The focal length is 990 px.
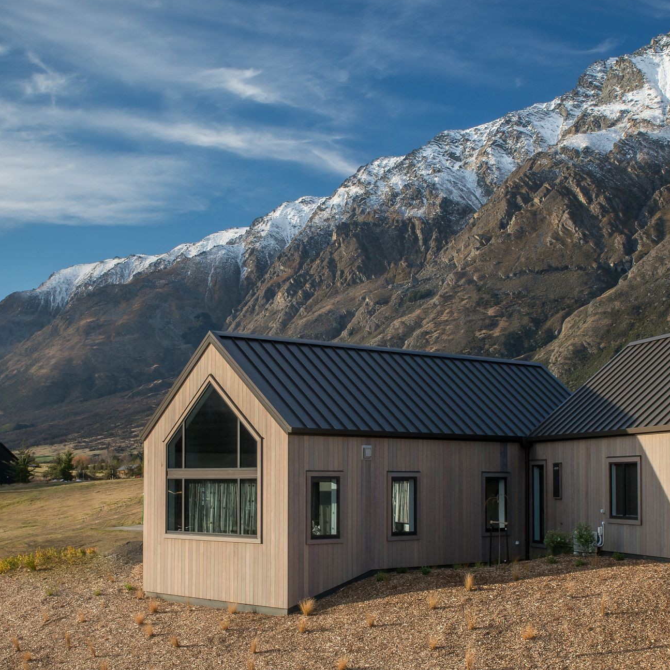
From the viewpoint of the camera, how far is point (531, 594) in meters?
19.7

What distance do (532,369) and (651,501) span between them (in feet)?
34.5

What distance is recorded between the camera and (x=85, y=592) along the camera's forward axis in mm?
26118

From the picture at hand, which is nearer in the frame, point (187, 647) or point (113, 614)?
point (187, 647)

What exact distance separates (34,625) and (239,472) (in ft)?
19.3

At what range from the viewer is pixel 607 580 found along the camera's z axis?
19.9 meters

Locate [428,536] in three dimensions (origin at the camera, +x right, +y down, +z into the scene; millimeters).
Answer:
(2311, 4969, 24661)

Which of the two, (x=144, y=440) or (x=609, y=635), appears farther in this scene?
(x=144, y=440)

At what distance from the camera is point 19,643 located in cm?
2136

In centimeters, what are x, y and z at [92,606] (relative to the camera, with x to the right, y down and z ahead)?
(-588, 657, 2424)

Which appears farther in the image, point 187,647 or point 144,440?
point 144,440

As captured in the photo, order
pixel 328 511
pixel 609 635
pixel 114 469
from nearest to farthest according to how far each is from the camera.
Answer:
1. pixel 609 635
2. pixel 328 511
3. pixel 114 469

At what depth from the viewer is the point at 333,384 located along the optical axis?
25125 millimetres

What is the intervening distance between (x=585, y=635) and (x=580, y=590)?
8.65 ft

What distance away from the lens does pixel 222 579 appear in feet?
74.9

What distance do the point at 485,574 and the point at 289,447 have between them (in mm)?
5289

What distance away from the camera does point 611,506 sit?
77.6 ft

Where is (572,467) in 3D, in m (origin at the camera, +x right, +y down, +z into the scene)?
(6.06, 3.39, 25.43)

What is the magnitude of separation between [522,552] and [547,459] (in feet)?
8.82

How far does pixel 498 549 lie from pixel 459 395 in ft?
14.1

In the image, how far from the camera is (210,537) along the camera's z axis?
2322 cm

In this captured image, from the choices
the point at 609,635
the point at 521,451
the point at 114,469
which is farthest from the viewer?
the point at 114,469

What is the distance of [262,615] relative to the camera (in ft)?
70.8
